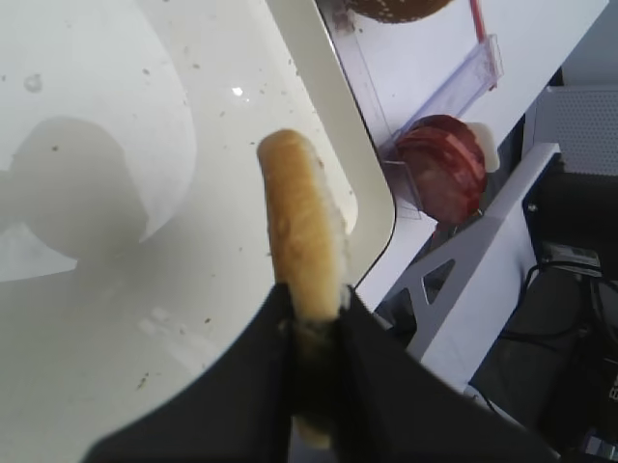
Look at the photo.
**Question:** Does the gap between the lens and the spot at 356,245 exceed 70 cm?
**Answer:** No.

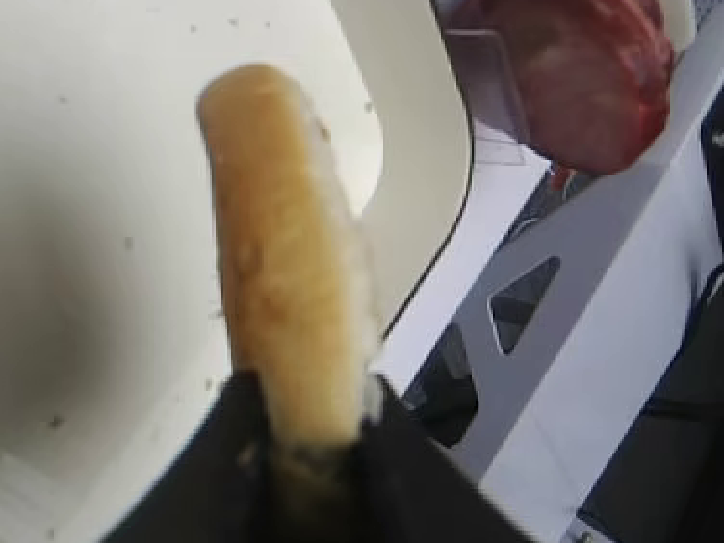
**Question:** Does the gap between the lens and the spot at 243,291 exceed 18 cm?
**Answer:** No.

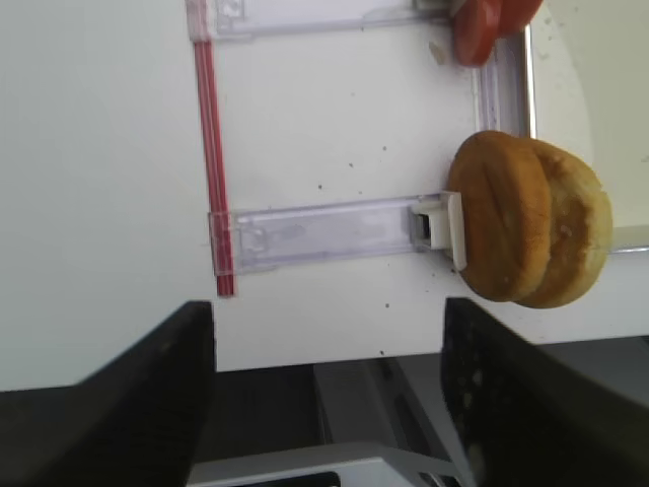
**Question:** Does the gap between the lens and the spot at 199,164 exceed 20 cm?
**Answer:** Yes.

